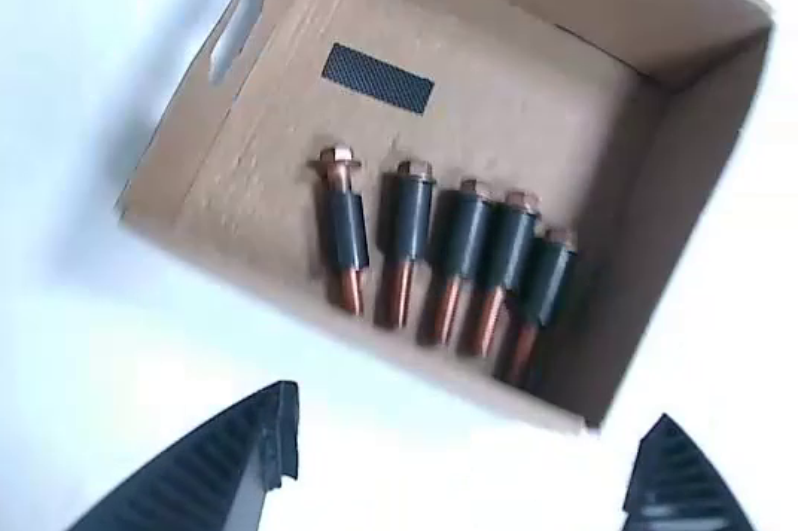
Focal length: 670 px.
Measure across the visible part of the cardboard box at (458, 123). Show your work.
True size ≈ 19.6 cm
Opposite edges: (226, 12), (688, 233)
Size in the image = √((688 - 226)² + (233 - 12)²) = 512 px
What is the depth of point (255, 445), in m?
0.114
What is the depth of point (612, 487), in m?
0.298
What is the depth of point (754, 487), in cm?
30.3
